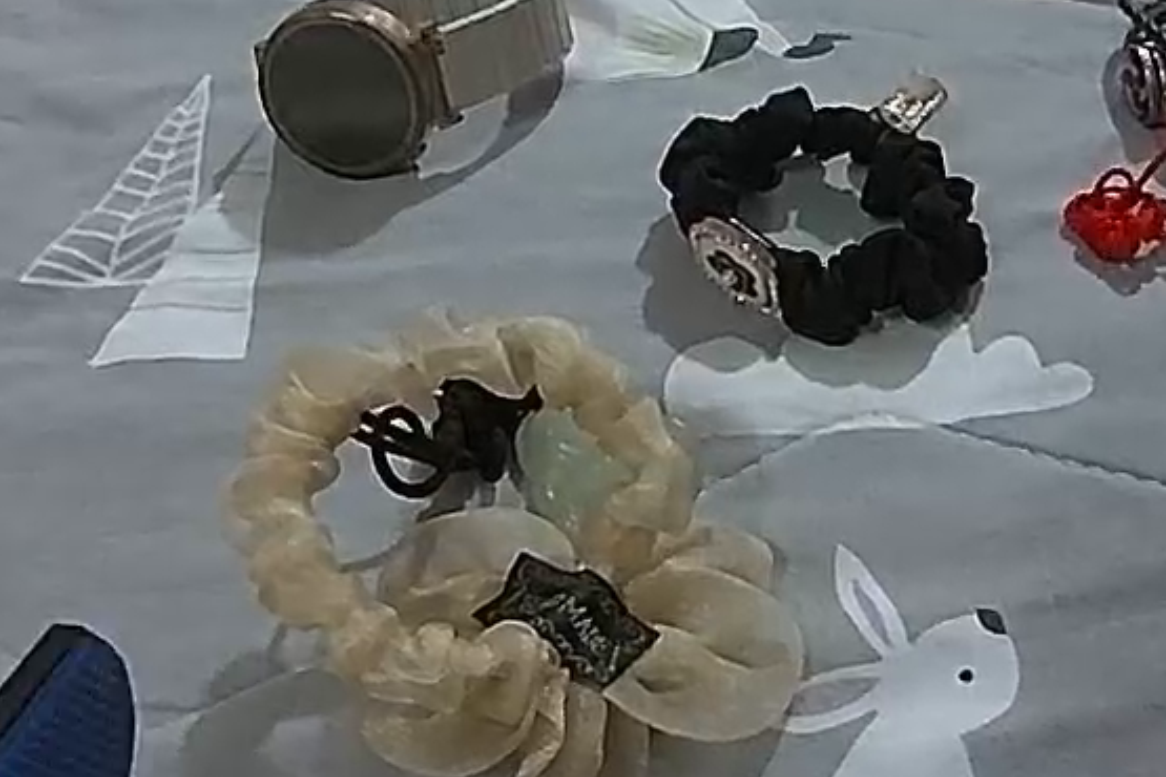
Treating the picture as a map oriented with north at the top, which is further south: the beige scrunchie or the watch?
Answer:
the beige scrunchie
Suppose a robot drags the watch a little to the right. Relative to the image, is that toward the centre or away from the centre?
Answer:
toward the centre
